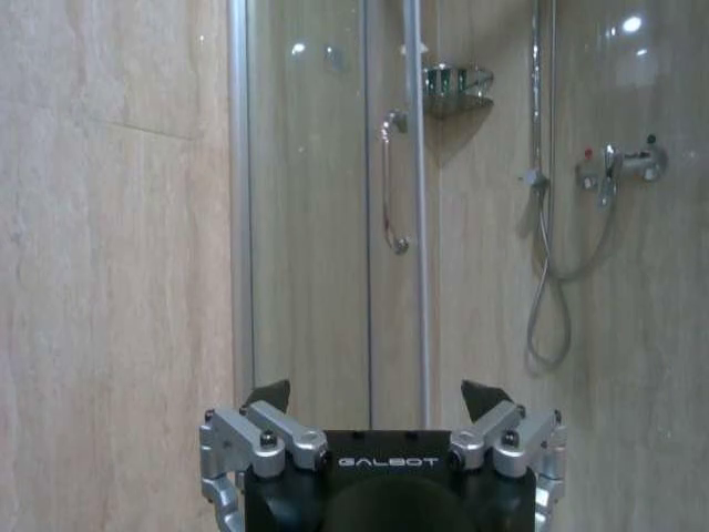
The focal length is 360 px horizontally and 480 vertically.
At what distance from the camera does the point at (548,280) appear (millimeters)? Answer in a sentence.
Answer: The estimated depth of the point at (548,280) from the camera is 1113 millimetres.
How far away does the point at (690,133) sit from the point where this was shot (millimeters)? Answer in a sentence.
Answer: In camera coordinates, the point at (690,133) has a depth of 889 millimetres.
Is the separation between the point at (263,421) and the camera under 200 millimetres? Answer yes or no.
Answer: Yes
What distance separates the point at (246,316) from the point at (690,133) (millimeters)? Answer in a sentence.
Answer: A straight line from the point at (246,316) to the point at (690,133) would be 1115 millimetres long.
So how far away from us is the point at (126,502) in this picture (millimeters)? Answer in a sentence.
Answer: The z-distance from the camera to the point at (126,502) is 654 millimetres.
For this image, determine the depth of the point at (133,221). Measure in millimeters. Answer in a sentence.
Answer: The point at (133,221) sits 659 millimetres from the camera.
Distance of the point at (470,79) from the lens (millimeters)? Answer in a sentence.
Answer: The point at (470,79) is at a depth of 1232 millimetres.
